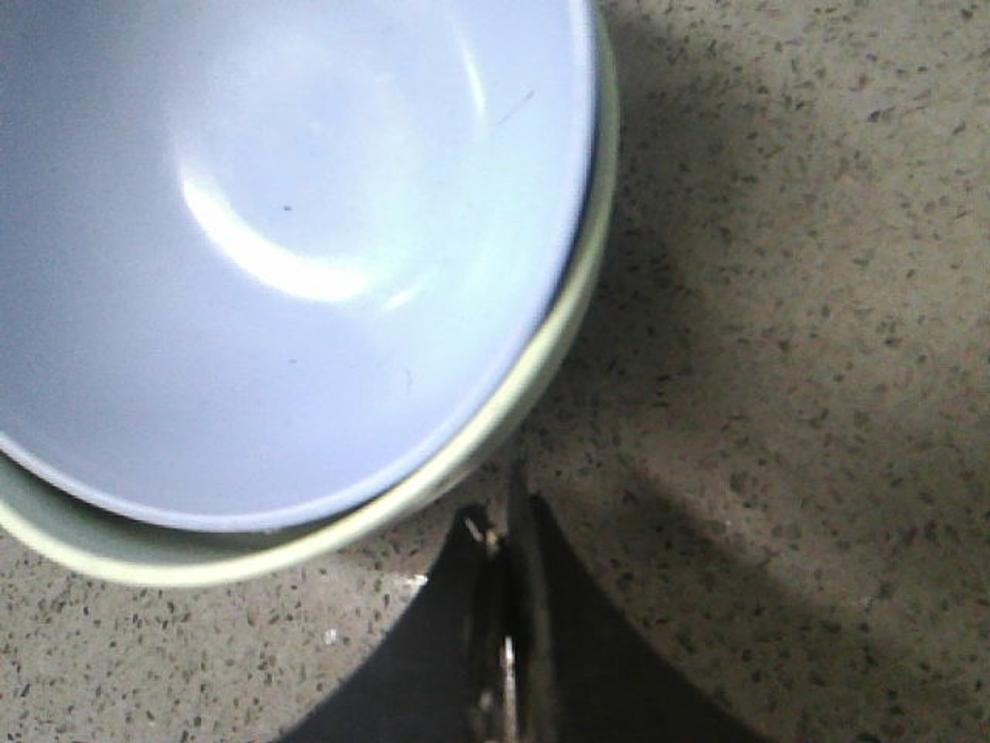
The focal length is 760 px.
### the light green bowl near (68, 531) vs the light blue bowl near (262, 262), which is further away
The light blue bowl

